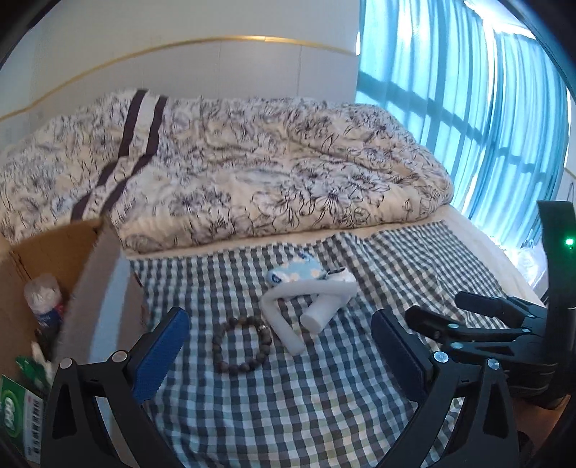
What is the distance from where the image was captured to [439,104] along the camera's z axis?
1.07 meters

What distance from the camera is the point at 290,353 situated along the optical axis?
0.24 metres

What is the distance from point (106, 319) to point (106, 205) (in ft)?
1.18

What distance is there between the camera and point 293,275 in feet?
1.04

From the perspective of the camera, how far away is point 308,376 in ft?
0.70

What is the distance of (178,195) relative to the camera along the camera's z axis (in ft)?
1.31

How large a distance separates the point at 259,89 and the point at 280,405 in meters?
1.18

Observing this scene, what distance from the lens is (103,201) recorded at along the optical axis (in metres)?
0.37

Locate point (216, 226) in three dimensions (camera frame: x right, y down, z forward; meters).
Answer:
(-0.110, -0.035, 0.377)

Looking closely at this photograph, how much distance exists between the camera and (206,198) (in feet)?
1.29

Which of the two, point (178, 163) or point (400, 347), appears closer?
point (400, 347)

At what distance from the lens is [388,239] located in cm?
39.9

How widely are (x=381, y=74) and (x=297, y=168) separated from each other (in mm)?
1144

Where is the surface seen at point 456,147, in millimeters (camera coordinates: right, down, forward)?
(1547, -872, 1319)

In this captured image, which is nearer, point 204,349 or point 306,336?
point 204,349

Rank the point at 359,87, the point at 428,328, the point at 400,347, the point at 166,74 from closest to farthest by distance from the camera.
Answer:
the point at 400,347 < the point at 428,328 < the point at 166,74 < the point at 359,87

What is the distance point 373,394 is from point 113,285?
297mm
